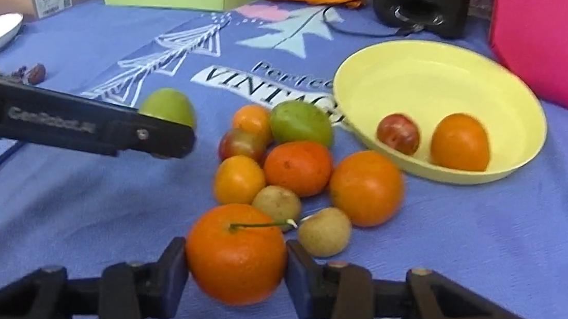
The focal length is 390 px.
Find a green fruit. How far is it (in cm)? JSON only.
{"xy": [294, 119], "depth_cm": 24.7}
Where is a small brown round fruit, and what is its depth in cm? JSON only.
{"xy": [398, 131], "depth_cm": 23.9}
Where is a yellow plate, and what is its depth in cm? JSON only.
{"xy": [426, 82], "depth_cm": 32.0}
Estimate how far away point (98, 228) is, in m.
0.225
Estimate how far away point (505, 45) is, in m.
0.276
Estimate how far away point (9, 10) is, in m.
0.684
